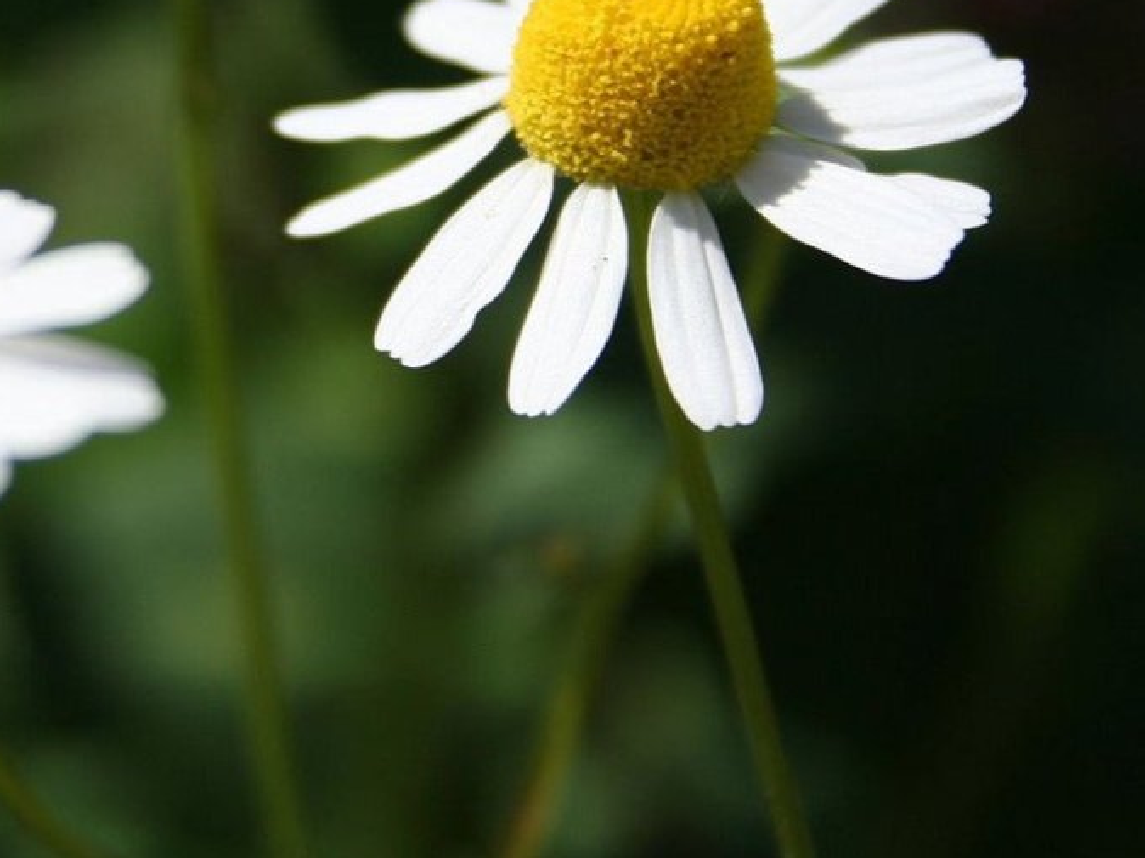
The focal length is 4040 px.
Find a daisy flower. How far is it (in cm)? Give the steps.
Pixel: (673, 133)
Edge pixels: (296, 235), (1015, 62)
Apparent size = √((1015 - 296)² + (235 - 62)²) = 740 px
Actual size ≈ 2.3 cm
Distance from the camera = focal length · actual size / apparent size = 4040 · 2.3 / 740 = 12.6 cm
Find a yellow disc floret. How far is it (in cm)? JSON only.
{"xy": [644, 60], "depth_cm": 12.1}
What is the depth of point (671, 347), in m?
0.117
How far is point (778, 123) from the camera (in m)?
0.126
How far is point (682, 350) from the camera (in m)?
0.117
